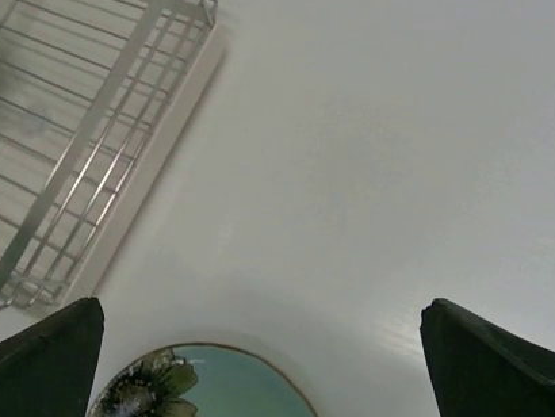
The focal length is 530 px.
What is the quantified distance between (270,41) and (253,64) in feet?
0.08

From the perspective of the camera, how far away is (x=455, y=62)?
1.402 feet

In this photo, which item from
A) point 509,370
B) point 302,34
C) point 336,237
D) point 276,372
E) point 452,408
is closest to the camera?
point 509,370

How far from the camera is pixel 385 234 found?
39.9 cm

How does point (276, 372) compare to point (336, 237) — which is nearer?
point (276, 372)

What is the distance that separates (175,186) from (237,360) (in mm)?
156

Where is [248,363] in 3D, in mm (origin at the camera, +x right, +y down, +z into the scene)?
(-21, 115, 389)

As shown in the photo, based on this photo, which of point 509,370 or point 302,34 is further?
point 302,34

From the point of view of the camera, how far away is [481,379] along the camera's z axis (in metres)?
0.11

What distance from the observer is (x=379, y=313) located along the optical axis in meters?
0.38

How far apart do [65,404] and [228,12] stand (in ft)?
1.43

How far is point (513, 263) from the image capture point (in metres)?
0.37

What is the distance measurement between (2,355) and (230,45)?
421 mm

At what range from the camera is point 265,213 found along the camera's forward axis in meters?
0.43

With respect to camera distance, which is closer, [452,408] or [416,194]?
[452,408]

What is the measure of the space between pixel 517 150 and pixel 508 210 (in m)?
0.05

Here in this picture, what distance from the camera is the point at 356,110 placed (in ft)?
1.42

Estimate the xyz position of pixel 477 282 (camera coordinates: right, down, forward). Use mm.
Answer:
(141, 52, 374)

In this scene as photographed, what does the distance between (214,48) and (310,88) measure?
88 millimetres

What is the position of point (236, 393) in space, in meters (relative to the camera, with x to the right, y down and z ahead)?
(-0.030, 0.137, 0.387)

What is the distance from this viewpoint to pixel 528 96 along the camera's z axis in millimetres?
406

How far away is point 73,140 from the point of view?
32.7 cm

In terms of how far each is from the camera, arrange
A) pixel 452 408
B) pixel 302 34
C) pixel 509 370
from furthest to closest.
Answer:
pixel 302 34, pixel 452 408, pixel 509 370
